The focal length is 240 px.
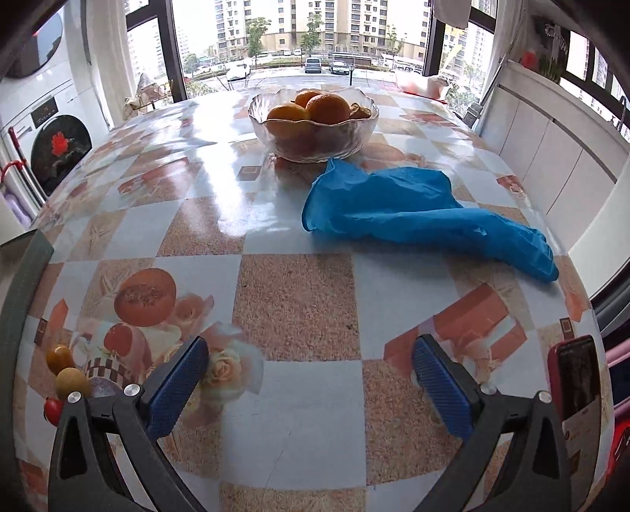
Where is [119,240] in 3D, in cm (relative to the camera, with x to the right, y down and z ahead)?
(-15.8, -2.4, 15.6)

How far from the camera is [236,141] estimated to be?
9.45 inches

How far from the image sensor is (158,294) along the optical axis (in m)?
0.13

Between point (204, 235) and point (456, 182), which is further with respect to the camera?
point (456, 182)

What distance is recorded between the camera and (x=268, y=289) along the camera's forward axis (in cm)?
13.1

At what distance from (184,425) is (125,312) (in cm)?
8.2

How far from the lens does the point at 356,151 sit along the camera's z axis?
7.87 inches

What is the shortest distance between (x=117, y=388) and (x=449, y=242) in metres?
0.22

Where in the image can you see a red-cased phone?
(579, 388)

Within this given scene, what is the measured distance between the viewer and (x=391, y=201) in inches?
6.01

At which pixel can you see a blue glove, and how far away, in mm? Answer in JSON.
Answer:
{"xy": [413, 213], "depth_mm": 133}

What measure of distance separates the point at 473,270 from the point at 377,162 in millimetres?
134

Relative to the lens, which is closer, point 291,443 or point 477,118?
point 291,443

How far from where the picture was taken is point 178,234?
0.16 meters

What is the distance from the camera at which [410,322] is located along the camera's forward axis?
11.9 centimetres

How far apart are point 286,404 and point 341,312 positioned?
0.05 m

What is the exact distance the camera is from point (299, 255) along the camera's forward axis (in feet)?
0.47

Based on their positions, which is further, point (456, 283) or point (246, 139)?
point (246, 139)

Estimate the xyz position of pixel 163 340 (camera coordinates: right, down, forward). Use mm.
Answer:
(-80, 39, 112)
